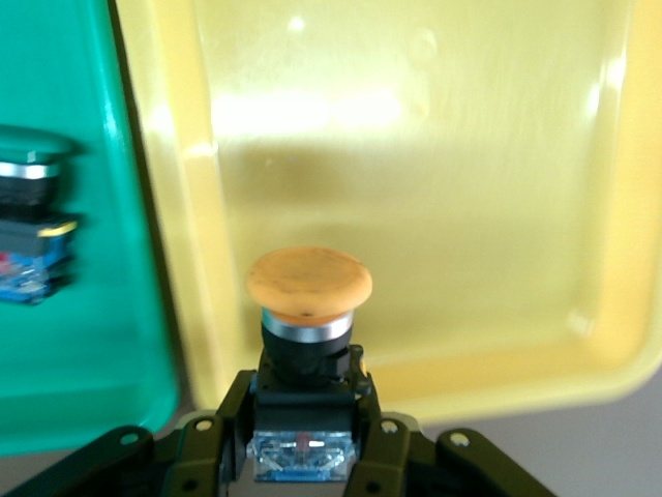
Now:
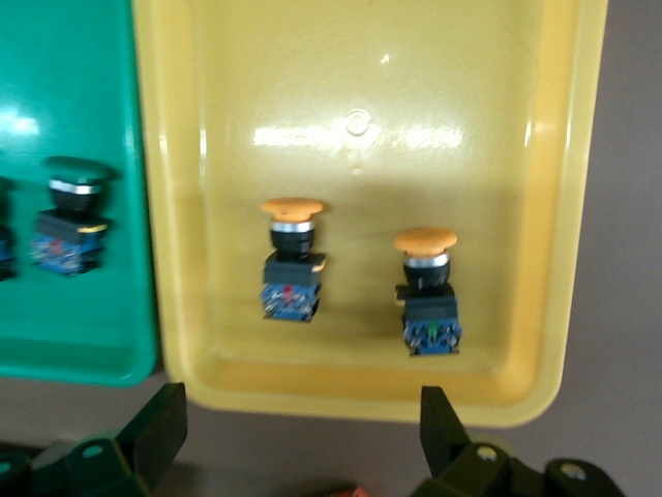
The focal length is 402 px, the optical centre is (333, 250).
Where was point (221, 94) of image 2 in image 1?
[229, 17]
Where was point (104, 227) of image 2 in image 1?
[73, 226]
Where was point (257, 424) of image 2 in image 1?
hidden
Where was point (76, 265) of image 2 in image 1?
[39, 286]
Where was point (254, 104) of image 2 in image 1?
[279, 28]
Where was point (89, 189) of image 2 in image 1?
[44, 171]
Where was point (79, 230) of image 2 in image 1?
[40, 233]
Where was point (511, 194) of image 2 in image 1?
[602, 124]
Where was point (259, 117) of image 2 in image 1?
[286, 47]
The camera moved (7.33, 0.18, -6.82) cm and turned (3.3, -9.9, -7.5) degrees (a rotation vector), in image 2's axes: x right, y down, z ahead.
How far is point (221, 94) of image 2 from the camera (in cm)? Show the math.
In image 1: (229, 17)
Lens distortion: small
Corrected for the turn = (229, 17) rotated by (-3.3, 9.9, 7.5) degrees = (330, 45)
Disparity in x = 330 − 221 = 109 px
Pixels from centre = 330 − 333 = -3 px
Depth = (focal length × move right − pixels from centre × move ahead) / disparity = (402 × 7.33 − (-3) × (-6.82)) / 109 = (2946.66 − 20.46) / 109 = 2926.2 / 109 = 26.8 cm
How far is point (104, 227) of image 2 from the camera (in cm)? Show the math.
In image 1: (73, 226)
Lens distortion: small
Corrected for the turn = (73, 226) rotated by (-3.3, 9.9, 7.5) degrees = (166, 224)
Disparity in x = 166 − 104 = 62 px
Pixels from centre = 166 − 333 = -167 px
Depth = (focal length × move right − pixels from centre × move ahead) / disparity = (402 × 7.33 − (-167) × (-6.82)) / 62 = (2946.66 − 1138.94) / 62 = 1807.72 / 62 = 29.2 cm
